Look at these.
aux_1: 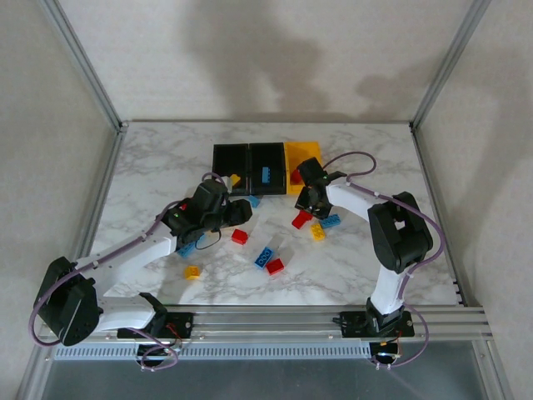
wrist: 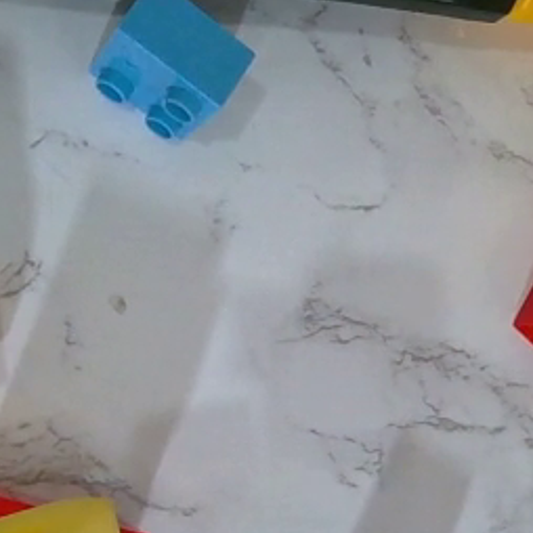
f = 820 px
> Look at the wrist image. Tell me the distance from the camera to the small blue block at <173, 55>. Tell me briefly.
Somewhere near 0.204 m.
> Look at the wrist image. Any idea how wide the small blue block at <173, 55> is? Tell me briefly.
Maybe 0.031 m.
